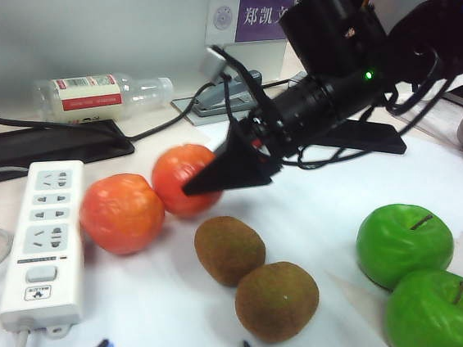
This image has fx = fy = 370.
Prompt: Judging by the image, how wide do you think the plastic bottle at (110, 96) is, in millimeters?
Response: 62 mm or so.

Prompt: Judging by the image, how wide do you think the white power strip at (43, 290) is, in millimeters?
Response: 58 mm or so.

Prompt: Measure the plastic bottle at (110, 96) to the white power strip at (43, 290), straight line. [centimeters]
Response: Around 32.6 cm.

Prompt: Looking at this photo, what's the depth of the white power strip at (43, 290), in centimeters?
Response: It's about 28.2 cm away.

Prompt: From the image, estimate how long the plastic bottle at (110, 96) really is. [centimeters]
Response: Around 20.1 cm long.

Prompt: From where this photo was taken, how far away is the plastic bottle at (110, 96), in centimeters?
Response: Close to 52.8 cm.

